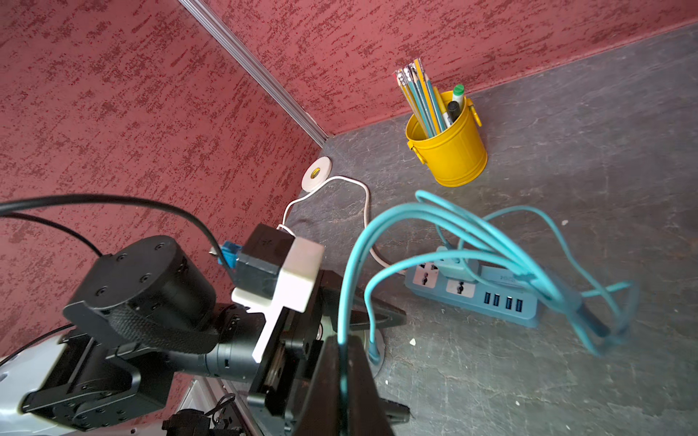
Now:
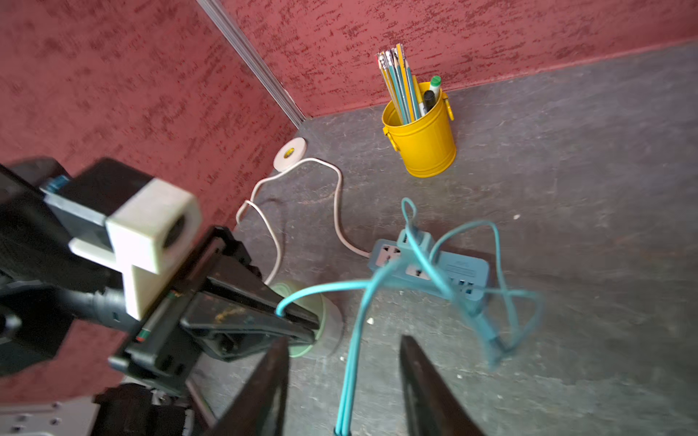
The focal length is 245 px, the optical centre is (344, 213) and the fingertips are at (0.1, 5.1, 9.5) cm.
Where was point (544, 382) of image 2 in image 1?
[621, 411]
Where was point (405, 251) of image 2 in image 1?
[443, 268]
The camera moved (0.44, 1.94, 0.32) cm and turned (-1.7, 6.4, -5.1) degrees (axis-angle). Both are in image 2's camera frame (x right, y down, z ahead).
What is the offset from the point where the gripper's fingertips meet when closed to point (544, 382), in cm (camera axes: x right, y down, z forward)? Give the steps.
In image 1: (621, 411)
Lens distortion: small
With the camera's turn undone = (621, 411) rotated by (1.7, -6.4, 5.1) degrees = (545, 400)
Shift in y = 400 - 382 = 18 px
Pixels from centre = 400 - 213 = 187 px
Depth = (focal length × move down - pixels from centre × move ahead) / shift = (245 × 1.94 - 187 × 0.32) / 18 = (475.3 - 59.84) / 18 = 415.46 / 18 = 23.1 cm
Right of the camera ≈ 18.9 cm
Down from the camera ≈ 14.9 cm
Offset = (right, down, depth) - fingertips = (18.9, 14.9, 23.1) - (0.1, 5.1, 9.5) = (18.8, 9.8, 13.6) cm
Is that point where the fingertips would close? no
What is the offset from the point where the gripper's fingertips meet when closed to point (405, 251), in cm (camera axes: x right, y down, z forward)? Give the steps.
In image 1: (443, 268)
Lens distortion: small, but non-square pixels can throw off triangulation
Depth ≈ 31.3 cm
Right of the camera ≈ 7.8 cm
Down from the camera ≈ 4.5 cm
Offset = (right, down, depth) - fingertips = (7.8, 4.5, 31.3) - (0.1, 5.1, 9.5) = (7.7, -0.6, 21.8) cm
Is that point where the fingertips would close? no
